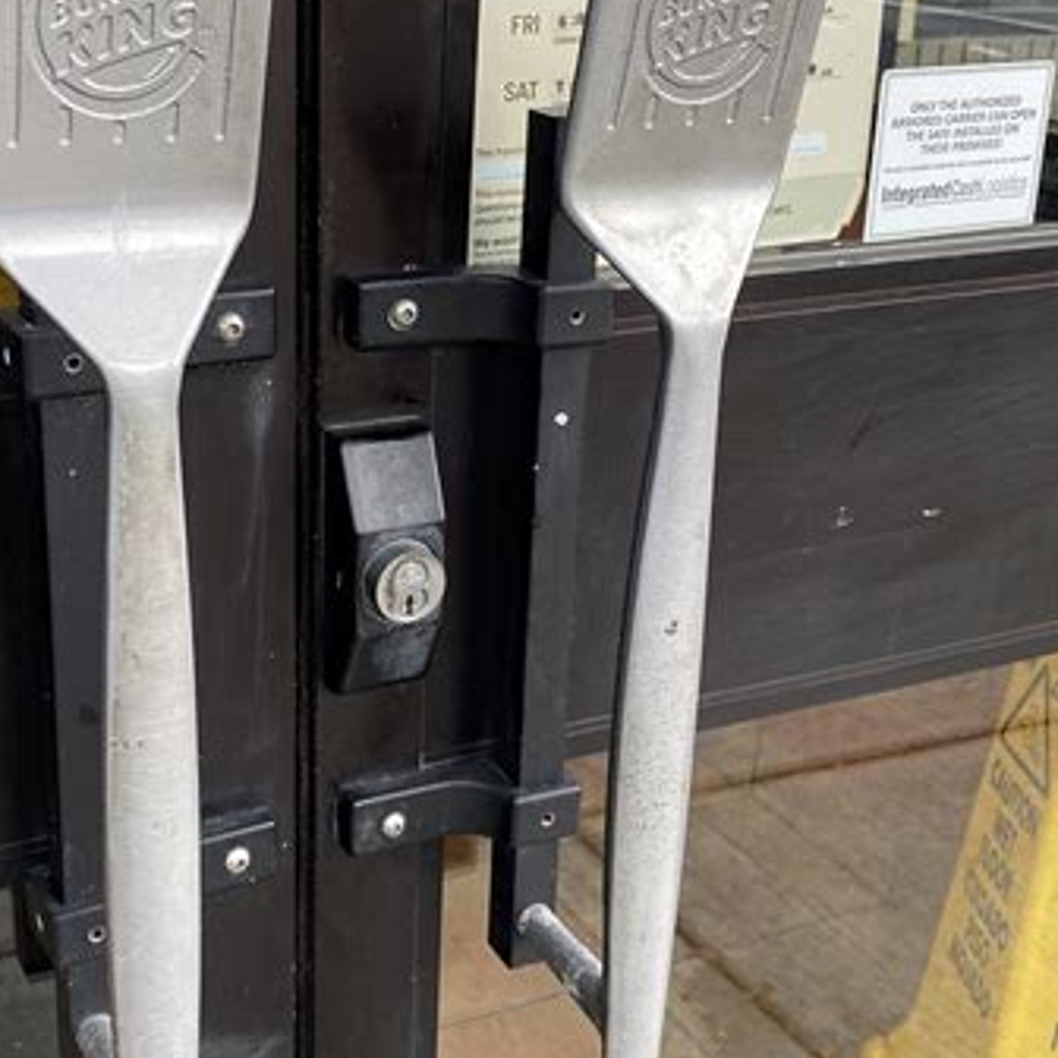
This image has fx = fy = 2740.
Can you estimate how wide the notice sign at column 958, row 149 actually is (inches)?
3.5
